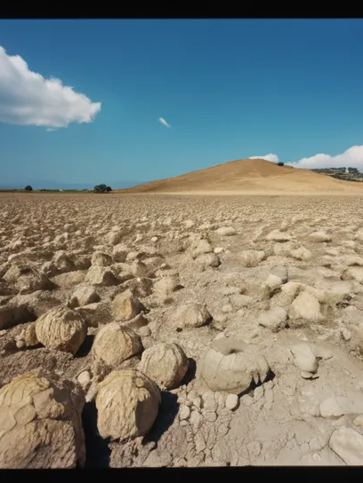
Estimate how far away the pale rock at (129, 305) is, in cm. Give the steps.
Edge pixels: (111, 316), (137, 297)
Real size ~ 23.8 cm
Size in the image = sqrt((137 - 111)**2 + (316 - 297)**2) = 32 px
Focal length ~ 270 px
Depth = focal length * real size / size in the image = 270 * 23.8 / 32 = 200.8 cm
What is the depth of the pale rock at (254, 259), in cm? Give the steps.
Edge pixels: (239, 257), (266, 257)
Real size ~ 31.1 cm
Size in the image = 266 - 239 = 27 px
Depth = focal length * real size / size in the image = 270 * 31.1 / 27 = 311.0 cm
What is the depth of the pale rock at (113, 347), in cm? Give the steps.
Edge pixels: (92, 357), (135, 332)
Real size ~ 28.4 cm
Size in the image = sqrt((135 - 92)**2 + (357 - 332)**2) = 50 px
Depth = focal length * real size / size in the image = 270 * 28.4 / 50 = 153.4 cm
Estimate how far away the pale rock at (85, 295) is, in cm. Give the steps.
Edge pixels: (66, 304), (99, 295)
Real size ~ 27.3 cm
Size in the image = sqrt((99 - 66)**2 + (304 - 295)**2) = 34 px
Depth = focal length * real size / size in the image = 270 * 27.3 / 34 = 216.8 cm
